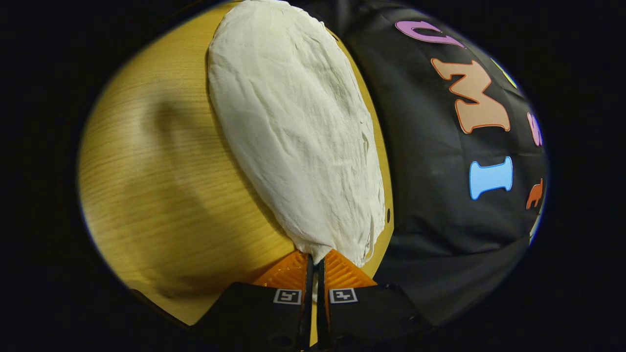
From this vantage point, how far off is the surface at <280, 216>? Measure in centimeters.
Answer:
10.3 cm
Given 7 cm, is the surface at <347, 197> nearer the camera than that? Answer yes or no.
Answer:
no
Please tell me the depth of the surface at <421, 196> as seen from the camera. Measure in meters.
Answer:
0.525 m
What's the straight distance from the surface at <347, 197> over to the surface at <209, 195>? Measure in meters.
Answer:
0.129 m
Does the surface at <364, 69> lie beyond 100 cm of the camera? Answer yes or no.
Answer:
no
